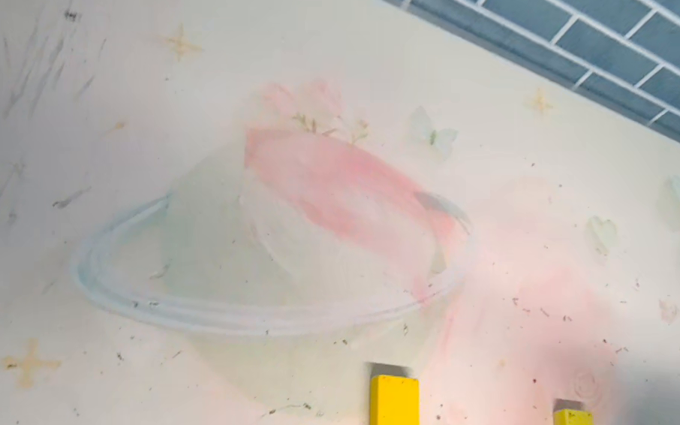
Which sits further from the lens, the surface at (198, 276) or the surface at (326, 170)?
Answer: surface at (326, 170)
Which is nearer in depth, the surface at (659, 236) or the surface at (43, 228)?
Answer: surface at (43, 228)
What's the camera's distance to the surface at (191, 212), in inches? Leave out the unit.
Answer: 13
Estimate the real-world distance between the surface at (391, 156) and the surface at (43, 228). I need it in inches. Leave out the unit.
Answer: 9
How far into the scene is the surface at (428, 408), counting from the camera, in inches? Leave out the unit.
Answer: 13
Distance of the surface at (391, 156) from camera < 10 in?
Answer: Nope
